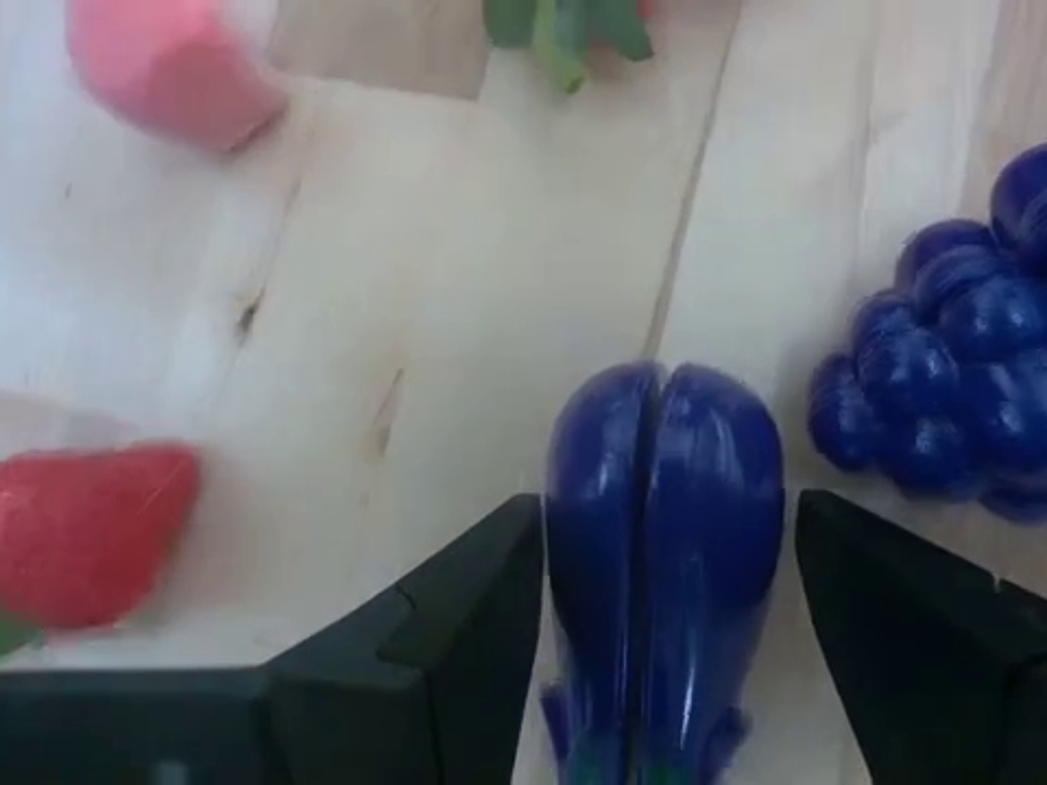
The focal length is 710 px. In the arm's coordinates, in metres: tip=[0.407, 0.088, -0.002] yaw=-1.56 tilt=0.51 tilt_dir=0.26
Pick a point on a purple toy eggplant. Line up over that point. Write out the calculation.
Purple toy eggplant: at (662, 498)
Where the gripper would land: (672, 516)
Gap right in the picture ≈ -0.001 m
Gap up in the picture ≈ 0.003 m
Picture right, in the arm's axes = (cos(yaw), sin(yaw)) = (cos(-1.56), sin(-1.56)) = (0.011, -1.000)
Picture up, in the arm's axes = (-sin(yaw), cos(yaw)) = (1.000, 0.011)
Move = gap right × picture right + gap up × picture up = -0.001 × (0.011, -1.000) + 0.003 × (1.000, 0.011) = (0.003, 0.001) m
New position = tip + move = (0.407, 0.088) + (0.003, 0.001) = (0.410, 0.089) m
Distance to move = √(0.003² + 0.001²) = 0.003 m
Lined up already (within 0.02 m)? 0.003 < 0.02, so yes
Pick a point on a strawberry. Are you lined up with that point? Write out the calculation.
Strawberry: at (38, 557)
Where the gripper would land: (672, 516)
Gap right in the picture ≈ -0.095 m
Gap up in the picture ≈ -0.006 m
Picture right, in the arm's axes = (cos(yaw), sin(yaw)) = (cos(-1.56), sin(-1.56)) = (0.011, -1.000)
Picture up, in the arm's axes = (-sin(yaw), cos(yaw)) = (1.000, 0.011)
Move = gap right × picture right + gap up × picture up = -0.095 × (0.011, -1.000) + (-0.006) × (1.000, 0.011) = (-0.007, 0.095) m
New position = tip + move = (0.407, 0.088) + (-0.007, 0.095) = (0.400, 0.183) m
Distance to move = √((-0.007)² + 0.095²) = 0.095 m
Lined up (within 0.02 m)? 0.095 ≥ 0.02, so no
